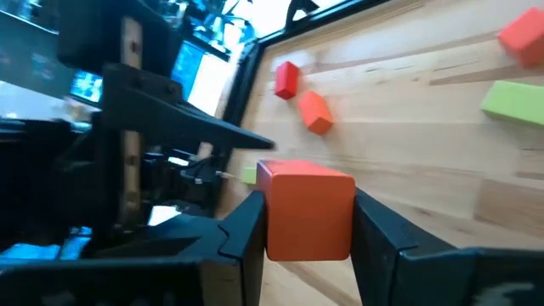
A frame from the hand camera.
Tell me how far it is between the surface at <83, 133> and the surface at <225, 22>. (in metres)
3.576 metres
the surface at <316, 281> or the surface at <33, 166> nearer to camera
the surface at <33, 166>
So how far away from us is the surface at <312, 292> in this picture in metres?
0.348 metres
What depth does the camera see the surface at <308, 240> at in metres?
0.092 metres
